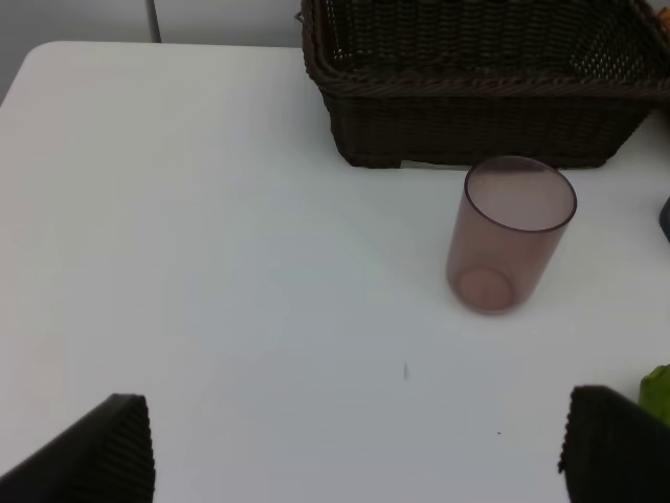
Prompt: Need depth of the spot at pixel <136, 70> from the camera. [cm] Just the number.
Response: 61.1

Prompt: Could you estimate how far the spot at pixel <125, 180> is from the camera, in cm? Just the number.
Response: 51.4

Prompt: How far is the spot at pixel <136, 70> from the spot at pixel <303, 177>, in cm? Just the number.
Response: 21.4

